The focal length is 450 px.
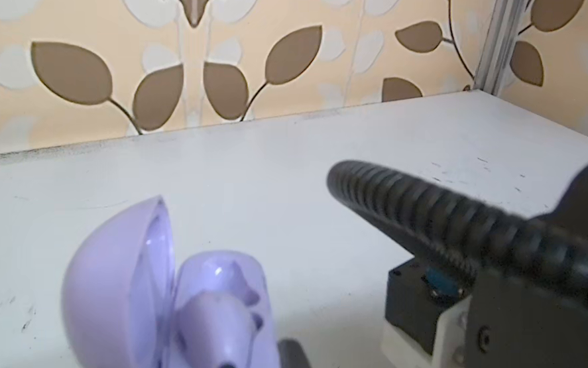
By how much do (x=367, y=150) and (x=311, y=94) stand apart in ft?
0.541

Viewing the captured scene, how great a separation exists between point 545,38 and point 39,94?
838 mm

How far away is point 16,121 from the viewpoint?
52.1cm

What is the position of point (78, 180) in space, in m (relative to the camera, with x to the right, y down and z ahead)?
(-0.247, -0.003, 0.479)

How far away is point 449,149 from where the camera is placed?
0.658 meters

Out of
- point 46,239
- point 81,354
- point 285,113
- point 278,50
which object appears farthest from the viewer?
point 285,113

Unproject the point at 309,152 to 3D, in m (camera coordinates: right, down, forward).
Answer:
(0.017, -0.042, 0.600)

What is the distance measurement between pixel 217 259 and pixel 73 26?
52.5 centimetres

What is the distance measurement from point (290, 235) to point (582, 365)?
0.358 meters

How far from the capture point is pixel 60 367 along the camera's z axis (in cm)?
30.2

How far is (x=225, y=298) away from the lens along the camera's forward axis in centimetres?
8.0

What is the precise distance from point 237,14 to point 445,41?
42.0 cm

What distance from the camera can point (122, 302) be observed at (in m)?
0.074

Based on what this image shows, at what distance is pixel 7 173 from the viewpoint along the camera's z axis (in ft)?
1.552

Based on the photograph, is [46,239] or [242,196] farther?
[242,196]

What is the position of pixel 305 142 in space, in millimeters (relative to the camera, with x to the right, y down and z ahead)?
(12, -56, 624)

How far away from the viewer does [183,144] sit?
57.9 centimetres

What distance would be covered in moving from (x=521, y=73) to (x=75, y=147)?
79.5cm

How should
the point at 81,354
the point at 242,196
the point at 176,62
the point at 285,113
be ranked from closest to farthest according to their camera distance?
the point at 81,354, the point at 242,196, the point at 176,62, the point at 285,113

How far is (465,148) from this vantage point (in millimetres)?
664

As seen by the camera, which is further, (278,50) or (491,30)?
(491,30)

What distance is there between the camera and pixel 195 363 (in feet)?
0.250

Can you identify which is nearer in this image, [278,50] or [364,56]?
[278,50]
